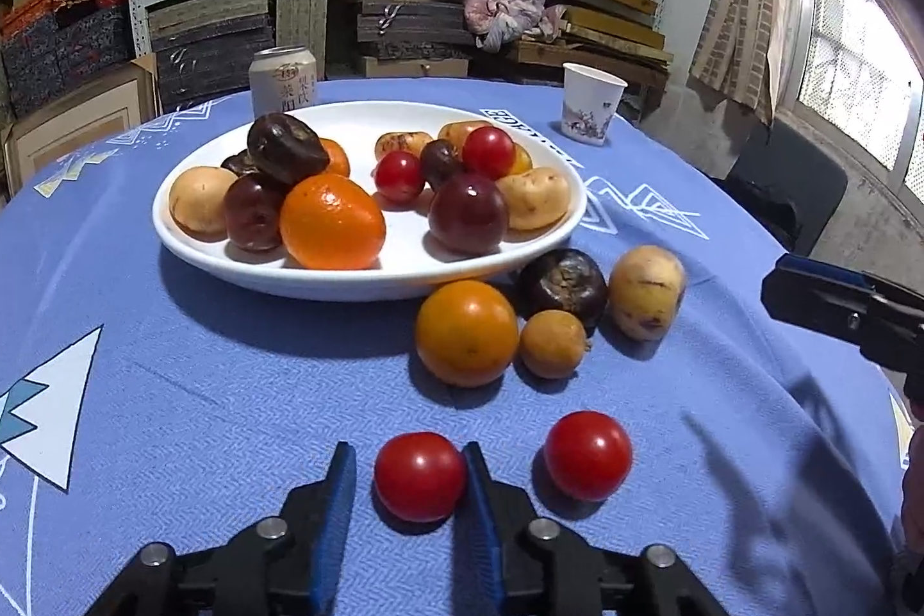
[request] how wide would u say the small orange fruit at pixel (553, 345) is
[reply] Something like 2.6 centimetres.
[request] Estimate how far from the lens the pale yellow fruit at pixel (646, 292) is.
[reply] Its depth is about 14.6 centimetres.
